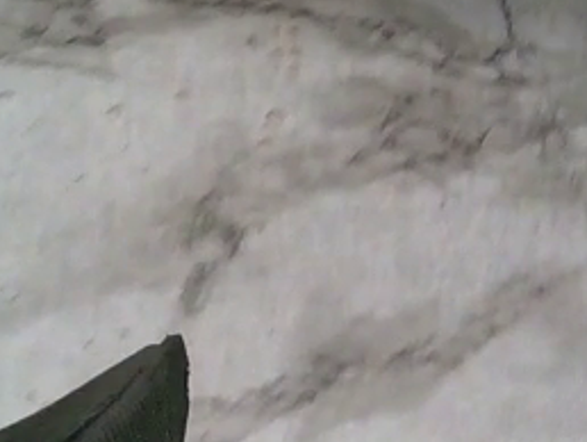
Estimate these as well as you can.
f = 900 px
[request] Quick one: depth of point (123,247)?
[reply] Roughly 0.249 metres from the viewpoint.
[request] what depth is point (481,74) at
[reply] Its depth is about 0.228 metres.
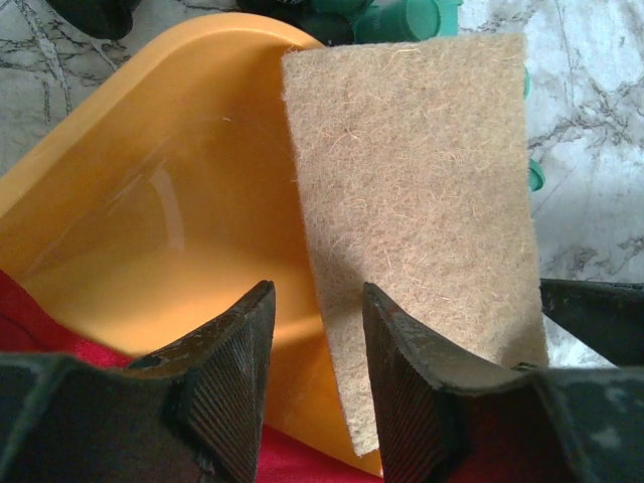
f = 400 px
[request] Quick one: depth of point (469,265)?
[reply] Roughly 0.161 metres from the viewpoint.
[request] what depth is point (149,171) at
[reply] Its depth is about 0.168 metres.
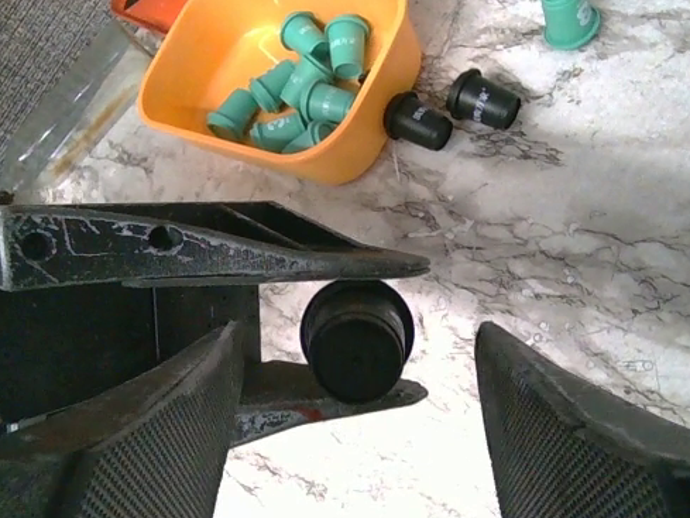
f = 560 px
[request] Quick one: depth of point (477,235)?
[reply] Roughly 0.366 metres from the viewpoint.
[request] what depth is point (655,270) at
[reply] Its depth is about 0.305 metres.
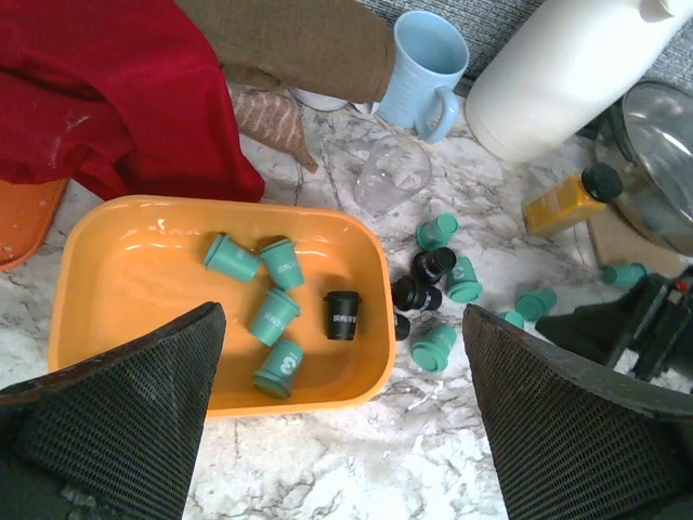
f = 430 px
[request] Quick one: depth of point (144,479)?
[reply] Roughly 0.092 metres from the viewpoint.
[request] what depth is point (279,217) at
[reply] Its depth is about 0.359 metres.
